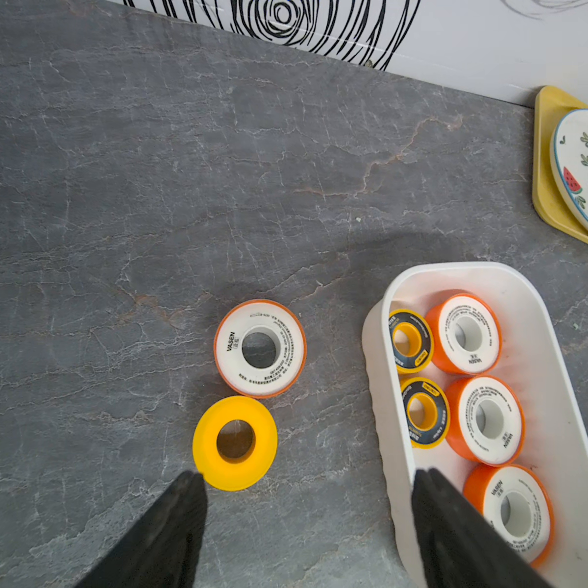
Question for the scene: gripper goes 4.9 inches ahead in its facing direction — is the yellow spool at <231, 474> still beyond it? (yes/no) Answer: No
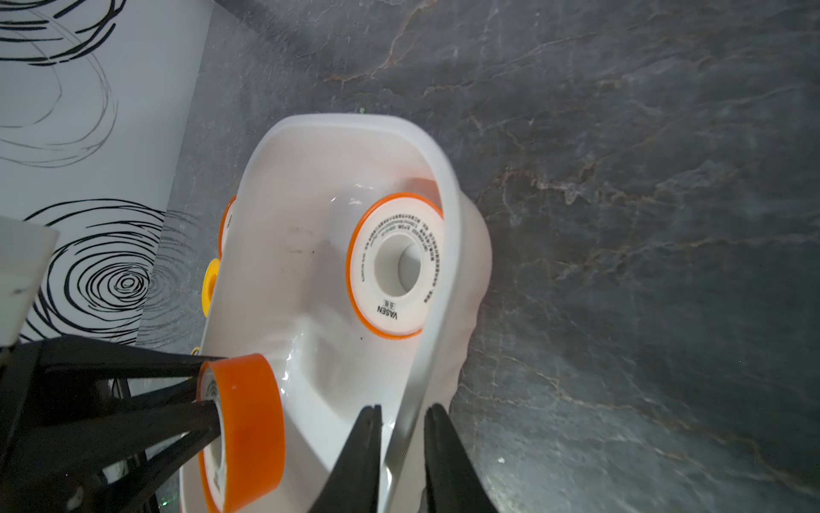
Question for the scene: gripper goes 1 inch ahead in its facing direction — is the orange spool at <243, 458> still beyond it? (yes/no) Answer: No
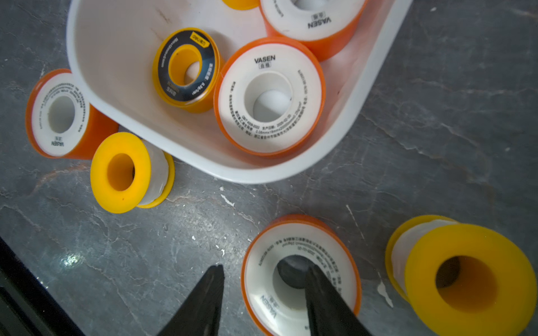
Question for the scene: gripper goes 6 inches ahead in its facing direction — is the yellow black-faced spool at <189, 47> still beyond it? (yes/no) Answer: No
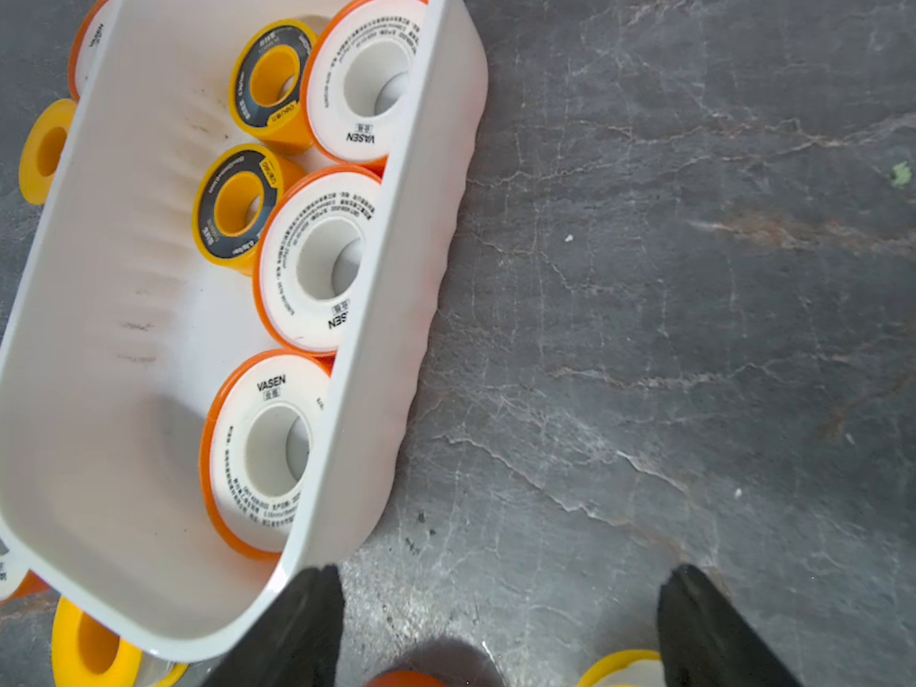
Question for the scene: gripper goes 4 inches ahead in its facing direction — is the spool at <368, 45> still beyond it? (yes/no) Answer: Yes
